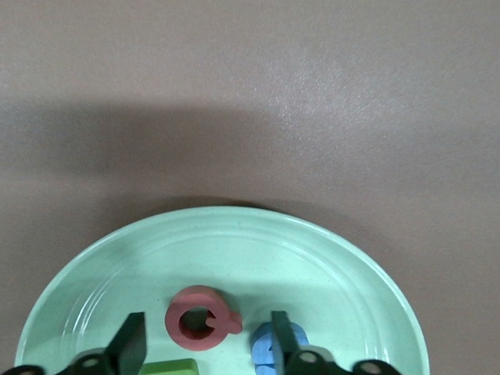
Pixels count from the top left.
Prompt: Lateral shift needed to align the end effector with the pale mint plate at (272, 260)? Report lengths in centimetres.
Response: right 3 cm

